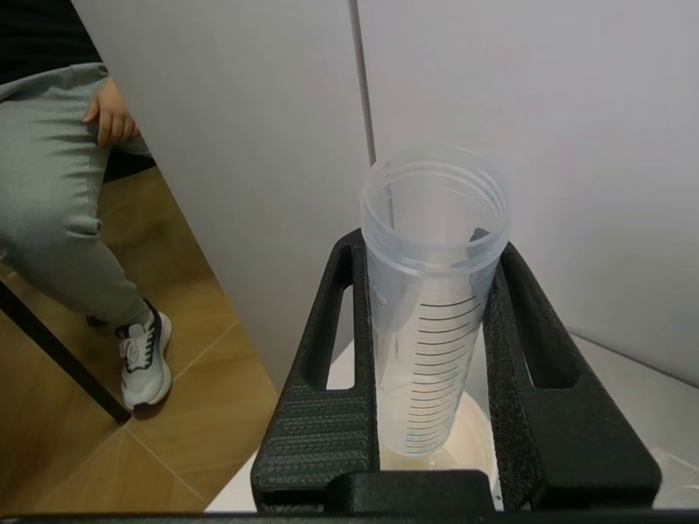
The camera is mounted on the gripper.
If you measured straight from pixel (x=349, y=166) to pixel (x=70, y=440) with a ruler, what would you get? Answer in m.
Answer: 1.185
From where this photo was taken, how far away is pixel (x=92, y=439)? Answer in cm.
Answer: 120.2
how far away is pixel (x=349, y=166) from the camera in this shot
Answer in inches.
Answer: 15.9
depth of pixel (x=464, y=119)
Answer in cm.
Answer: 29.2
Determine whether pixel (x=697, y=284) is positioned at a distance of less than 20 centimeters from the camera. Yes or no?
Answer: no
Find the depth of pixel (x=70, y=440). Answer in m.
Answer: 1.214
